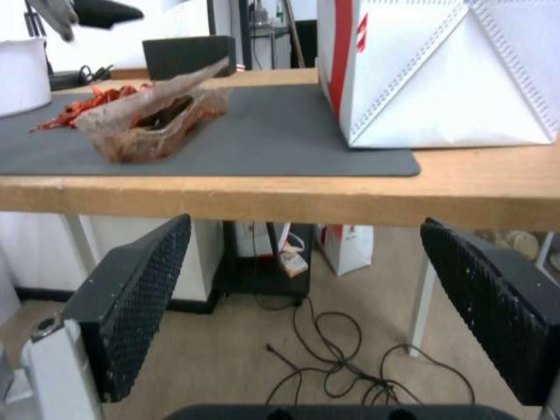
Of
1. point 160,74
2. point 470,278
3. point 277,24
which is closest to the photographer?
point 470,278

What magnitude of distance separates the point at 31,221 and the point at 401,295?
1.665 metres

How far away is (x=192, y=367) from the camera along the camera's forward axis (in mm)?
1060

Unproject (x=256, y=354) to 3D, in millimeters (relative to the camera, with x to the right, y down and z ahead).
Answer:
(-91, 411, 1080)

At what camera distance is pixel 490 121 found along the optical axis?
0.269 metres

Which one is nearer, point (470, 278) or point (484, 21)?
point (470, 278)

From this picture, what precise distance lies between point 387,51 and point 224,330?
3.572ft

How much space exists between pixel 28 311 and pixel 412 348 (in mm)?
1730

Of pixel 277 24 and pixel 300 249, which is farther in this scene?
pixel 277 24

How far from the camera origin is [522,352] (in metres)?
0.073

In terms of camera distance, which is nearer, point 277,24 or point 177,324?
point 177,324

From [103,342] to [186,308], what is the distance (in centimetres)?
128.4

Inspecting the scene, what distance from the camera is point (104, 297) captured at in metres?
0.074

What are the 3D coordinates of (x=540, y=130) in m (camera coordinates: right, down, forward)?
(0.248, -0.057, 0.269)

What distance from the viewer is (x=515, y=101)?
0.263m

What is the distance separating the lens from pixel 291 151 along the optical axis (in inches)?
11.60

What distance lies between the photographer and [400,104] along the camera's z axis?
26.5 cm

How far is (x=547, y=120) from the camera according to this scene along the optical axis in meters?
0.265

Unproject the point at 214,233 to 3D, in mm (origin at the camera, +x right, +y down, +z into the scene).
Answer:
(-306, 79, 1323)

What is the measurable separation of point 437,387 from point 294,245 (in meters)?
0.716

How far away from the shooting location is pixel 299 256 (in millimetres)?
1334

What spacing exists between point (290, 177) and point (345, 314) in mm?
1048

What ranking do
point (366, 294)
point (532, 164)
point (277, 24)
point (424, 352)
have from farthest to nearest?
1. point (277, 24)
2. point (366, 294)
3. point (424, 352)
4. point (532, 164)
